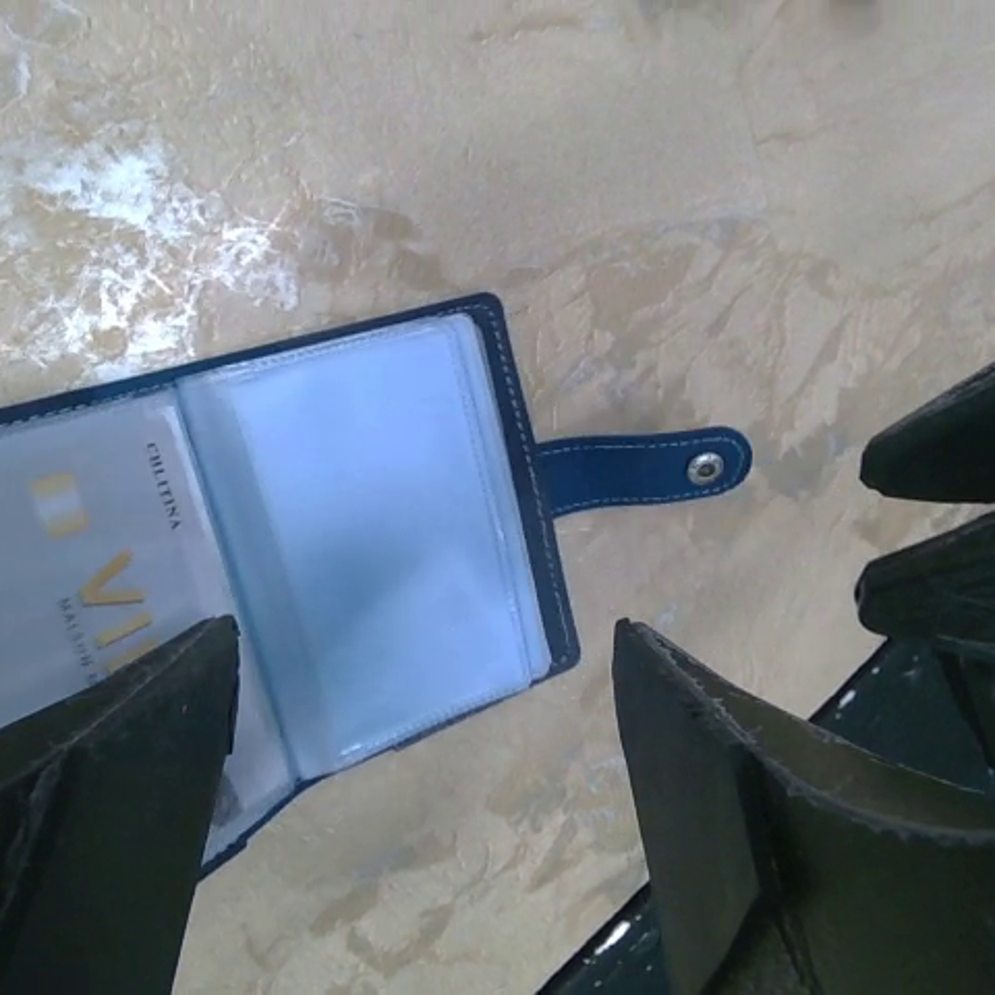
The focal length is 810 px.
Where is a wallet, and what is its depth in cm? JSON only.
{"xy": [345, 488], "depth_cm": 18.3}
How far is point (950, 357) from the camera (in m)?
0.29
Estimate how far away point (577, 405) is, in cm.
22.2
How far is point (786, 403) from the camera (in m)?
0.26
